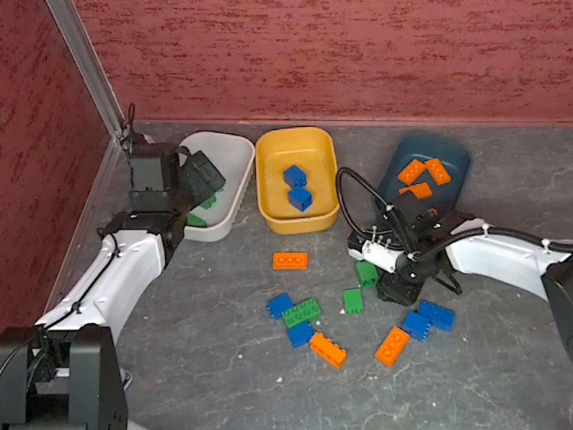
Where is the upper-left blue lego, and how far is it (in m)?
(295, 176), 1.117 m
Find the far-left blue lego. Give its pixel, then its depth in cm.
(282, 303), 94.7 cm
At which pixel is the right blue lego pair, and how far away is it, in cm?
(417, 324), 90.9 cm
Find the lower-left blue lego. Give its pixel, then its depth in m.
(300, 335), 0.908 m
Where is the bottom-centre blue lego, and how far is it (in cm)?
(300, 198), 107.2 cm
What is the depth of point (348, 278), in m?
0.983
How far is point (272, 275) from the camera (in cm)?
98.4
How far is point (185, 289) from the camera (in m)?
0.967
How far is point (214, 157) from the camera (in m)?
1.161
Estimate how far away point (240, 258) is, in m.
1.010
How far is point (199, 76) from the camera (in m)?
1.170
